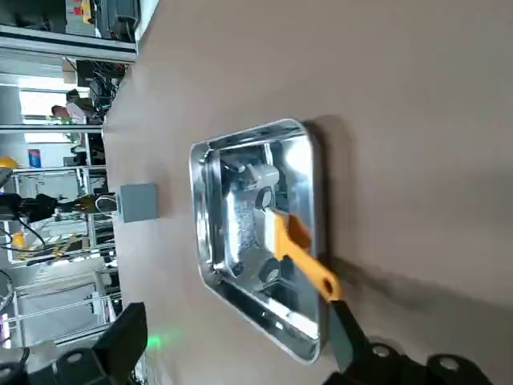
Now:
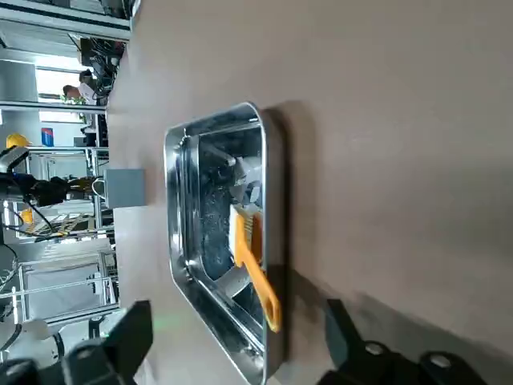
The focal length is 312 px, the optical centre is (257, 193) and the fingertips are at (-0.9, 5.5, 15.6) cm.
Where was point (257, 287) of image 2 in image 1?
[308, 272]
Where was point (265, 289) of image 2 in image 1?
[319, 271]
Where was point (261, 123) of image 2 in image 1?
[304, 133]
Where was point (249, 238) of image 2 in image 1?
[290, 234]
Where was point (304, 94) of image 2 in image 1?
[340, 109]
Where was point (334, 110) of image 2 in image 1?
[370, 122]
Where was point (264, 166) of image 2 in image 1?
[309, 170]
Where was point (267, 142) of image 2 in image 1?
[311, 150]
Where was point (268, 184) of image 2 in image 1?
[313, 185]
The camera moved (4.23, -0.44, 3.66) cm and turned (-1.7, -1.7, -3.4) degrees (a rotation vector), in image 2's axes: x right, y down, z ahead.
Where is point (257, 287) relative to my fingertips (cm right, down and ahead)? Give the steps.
In image 1: (308, 272)
Lens distortion: small
Corrected for the turn = (308, 272) rotated by (1.7, 1.7, 3.4) degrees = (313, 266)
Disparity in x = 313 - 257 = 56 px
Pixels from centre = 313 - 257 = 56 px
Depth = (focal length * move right - pixels from centre * move ahead) / disparity = (312 * 4.23 - 56 * 3.66) / 56 = (1319.76 - 204.96) / 56 = 1114.8 / 56 = 19.9 cm
Right of the camera = (x - centre x) * depth / focal length = (257 - 257) * 19.9 / 312 = 0.0 cm
Down from the camera = (y - centre y) * depth / focal length = (287 - 193) * 19.9 / 312 = 6.0 cm
Offset = (right, down, depth) - fingertips = (0.0, 6.0, 19.9) - (-0.9, 5.5, 15.6) = (0.9, 0.5, 4.3) cm
Between the fingers? no
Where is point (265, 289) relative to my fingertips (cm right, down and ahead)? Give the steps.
In image 1: (319, 271)
Lens distortion: small
Corrected for the turn = (319, 271) rotated by (1.7, 1.7, 3.4) degrees = (324, 265)
Disparity in x = 324 - 265 = 59 px
Pixels from centre = 324 - 257 = 67 px
Depth = (focal length * move right - pixels from centre * move ahead) / disparity = (312 * 4.23 - 67 * 3.66) / 59 = (1319.76 - 245.22) / 59 = 1074.54 / 59 = 18.2 cm
Right of the camera = (x - centre x) * depth / focal length = (265 - 257) * 18.2 / 312 = 0.5 cm
Down from the camera = (y - centre y) * depth / focal length = (289 - 193) * 18.2 / 312 = 5.6 cm
Offset = (right, down, depth) - fingertips = (0.5, 5.6, 18.2) - (-0.9, 5.5, 15.6) = (1.4, 0.1, 2.6) cm
Between the fingers? no
